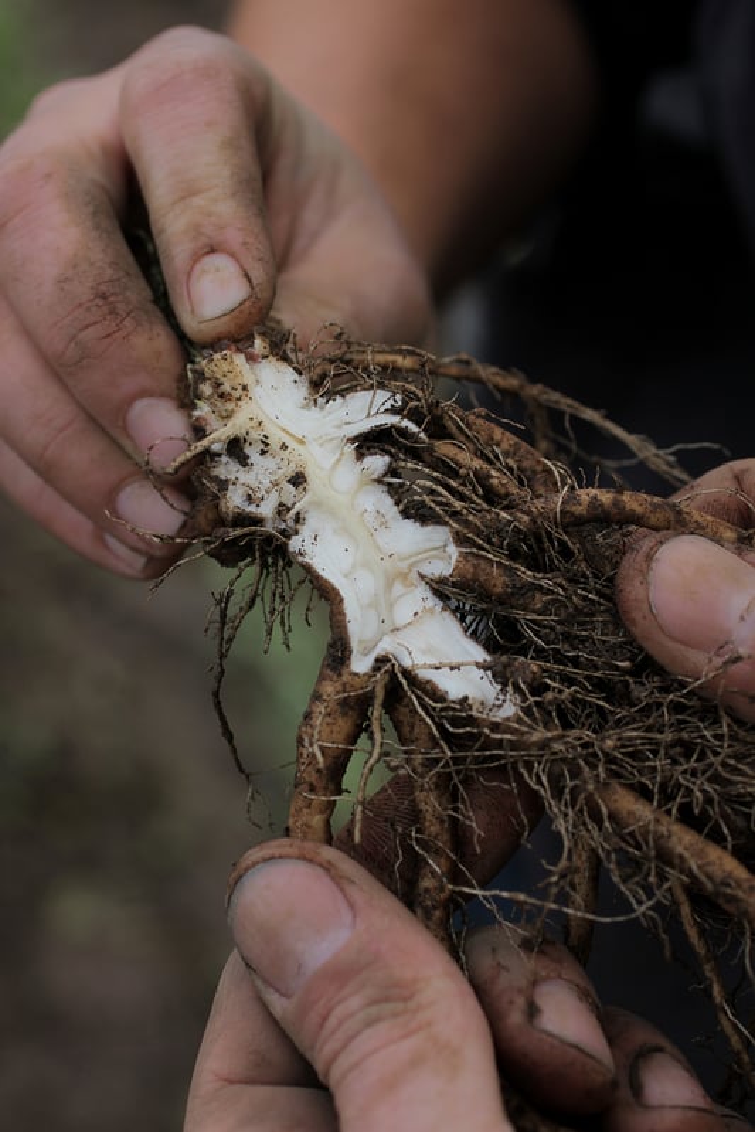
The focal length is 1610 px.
Query: Quick one: depth of the white root flesh? I need it in centimeters.
Result: 25.1 cm or so.
Query: Estimate the physical length of the white root flesh from the picture. I need it in centimeters.
Result: Probably 7.2 cm.
